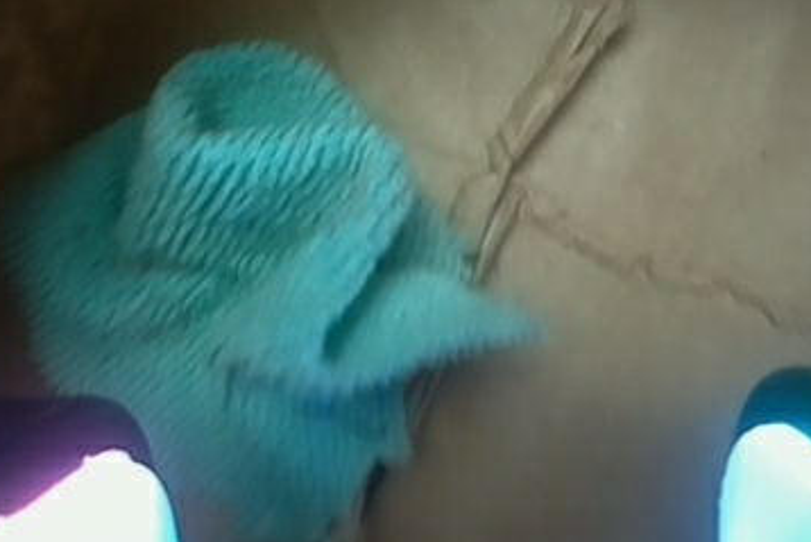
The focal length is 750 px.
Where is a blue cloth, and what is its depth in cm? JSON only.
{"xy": [248, 286], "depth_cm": 11.6}
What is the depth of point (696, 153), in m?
0.133
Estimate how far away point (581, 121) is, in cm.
13.6
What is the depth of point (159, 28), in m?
0.147
